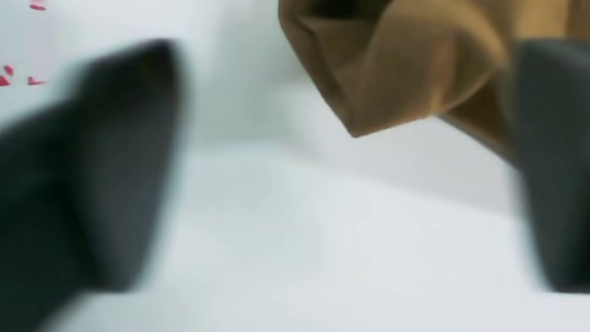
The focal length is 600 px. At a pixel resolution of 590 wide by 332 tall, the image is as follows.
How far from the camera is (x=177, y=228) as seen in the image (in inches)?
8.61

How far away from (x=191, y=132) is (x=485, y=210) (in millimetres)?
108

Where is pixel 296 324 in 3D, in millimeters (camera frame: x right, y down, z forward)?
(1, 53, 206)

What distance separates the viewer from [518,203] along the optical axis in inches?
7.66

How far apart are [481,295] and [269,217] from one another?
3.00 inches

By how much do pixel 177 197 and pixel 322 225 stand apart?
53mm

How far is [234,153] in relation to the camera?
21.8 cm

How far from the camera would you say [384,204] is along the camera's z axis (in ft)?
0.670

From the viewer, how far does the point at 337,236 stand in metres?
0.206

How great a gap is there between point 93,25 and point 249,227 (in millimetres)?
100

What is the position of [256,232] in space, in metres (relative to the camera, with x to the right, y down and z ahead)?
(-0.013, 0.023, 0.213)

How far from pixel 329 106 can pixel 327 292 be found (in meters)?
0.063

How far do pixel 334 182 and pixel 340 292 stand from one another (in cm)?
3.7

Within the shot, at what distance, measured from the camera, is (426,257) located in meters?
0.199

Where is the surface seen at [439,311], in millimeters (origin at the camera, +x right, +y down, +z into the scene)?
(48, 48, 197)

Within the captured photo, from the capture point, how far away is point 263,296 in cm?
20.9

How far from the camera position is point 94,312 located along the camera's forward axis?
0.221 metres

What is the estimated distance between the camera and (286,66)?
0.217 meters
